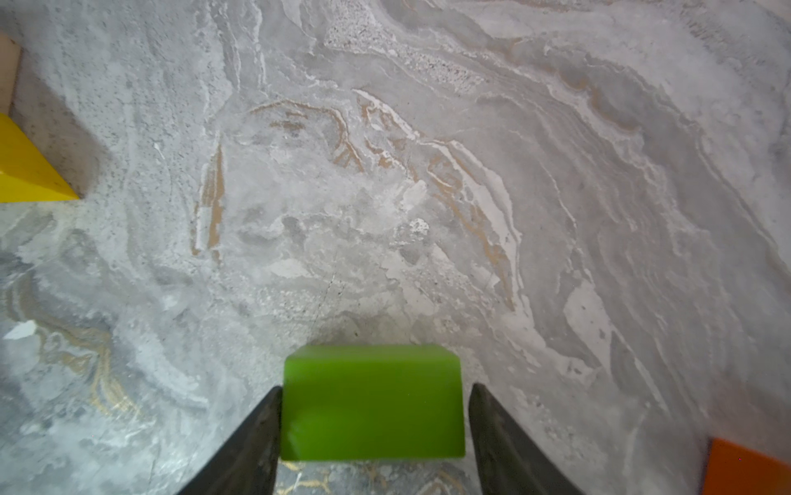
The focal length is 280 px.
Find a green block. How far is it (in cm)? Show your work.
Location: (372, 401)
Edges: (282, 403), (462, 402)
Span in the image = √((462 - 282)² + (403 - 402)²) = 180 px
True span ≈ 5.8 cm
Distance from the camera = focal length × true span / span in the image = 280 × 5.8 / 180 = 9.0 cm
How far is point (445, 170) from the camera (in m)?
0.140
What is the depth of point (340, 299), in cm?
12.7
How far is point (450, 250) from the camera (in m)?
0.132
